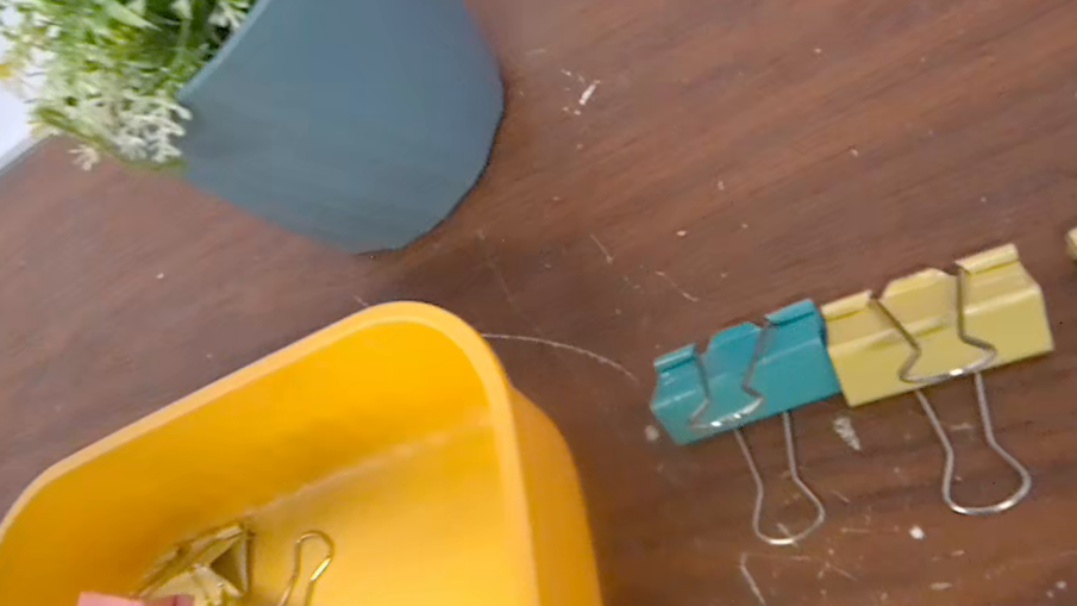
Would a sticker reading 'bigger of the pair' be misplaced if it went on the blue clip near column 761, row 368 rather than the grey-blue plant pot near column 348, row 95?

yes

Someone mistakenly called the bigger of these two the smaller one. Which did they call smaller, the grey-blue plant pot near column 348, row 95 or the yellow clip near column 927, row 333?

the grey-blue plant pot

